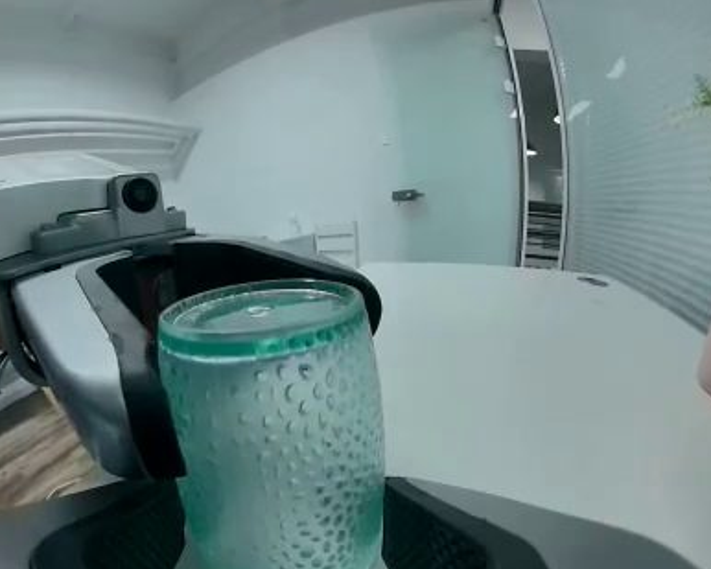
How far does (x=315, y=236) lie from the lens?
233.9cm

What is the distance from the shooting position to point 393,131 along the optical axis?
6.465 ft

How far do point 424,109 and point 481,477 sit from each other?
2.211 meters

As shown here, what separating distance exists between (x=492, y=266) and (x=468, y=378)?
1.554 ft

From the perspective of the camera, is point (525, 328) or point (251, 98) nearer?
point (525, 328)

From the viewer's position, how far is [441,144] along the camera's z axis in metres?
1.902

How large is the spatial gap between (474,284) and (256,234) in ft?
7.510

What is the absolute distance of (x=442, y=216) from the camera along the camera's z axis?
2016 mm

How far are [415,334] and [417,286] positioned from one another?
20.2cm

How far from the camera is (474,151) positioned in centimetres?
184.9

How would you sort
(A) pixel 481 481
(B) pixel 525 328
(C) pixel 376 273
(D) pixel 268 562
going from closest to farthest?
(D) pixel 268 562 → (A) pixel 481 481 → (B) pixel 525 328 → (C) pixel 376 273

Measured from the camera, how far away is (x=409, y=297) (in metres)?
0.451

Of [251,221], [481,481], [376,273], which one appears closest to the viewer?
[481,481]

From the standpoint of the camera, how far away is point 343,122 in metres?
2.044

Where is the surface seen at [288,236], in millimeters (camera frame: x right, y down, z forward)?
(-566, -426, 2384)

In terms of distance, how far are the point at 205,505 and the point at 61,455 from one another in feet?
5.752

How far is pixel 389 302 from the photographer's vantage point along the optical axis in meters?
0.432

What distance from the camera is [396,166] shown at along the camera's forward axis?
6.654 ft

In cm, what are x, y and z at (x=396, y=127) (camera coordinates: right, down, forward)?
(32.4, -110.3, 195.7)

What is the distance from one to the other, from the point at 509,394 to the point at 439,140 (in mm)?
2048

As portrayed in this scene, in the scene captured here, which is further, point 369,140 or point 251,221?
point 251,221

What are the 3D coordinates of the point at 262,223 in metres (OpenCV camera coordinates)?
(-0.811, -0.569, 2.425)

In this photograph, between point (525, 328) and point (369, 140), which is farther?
point (369, 140)
